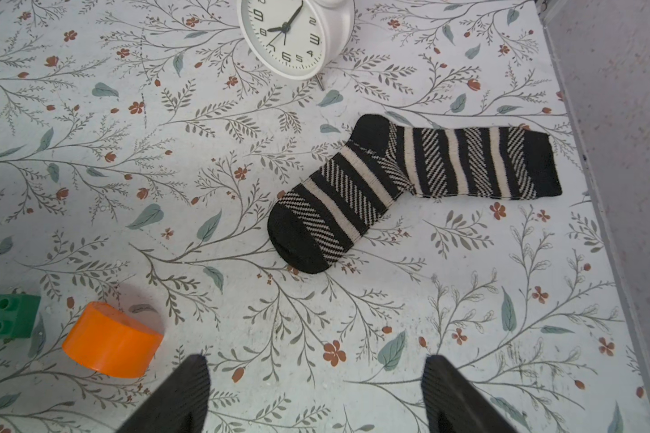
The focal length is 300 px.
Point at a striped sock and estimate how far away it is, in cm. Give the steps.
Pixel: (413, 182)
Edge pixels: (267, 217), (535, 131)
Size in the image = sqrt((535 - 267)**2 + (217 - 131)**2) = 281 px
True size ~ 30.0 cm
Distance = focal length * true size / size in the image = 300 * 30.0 / 281 = 32.0 cm
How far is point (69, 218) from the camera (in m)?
0.288
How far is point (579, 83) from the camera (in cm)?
40.3
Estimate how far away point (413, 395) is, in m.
0.245
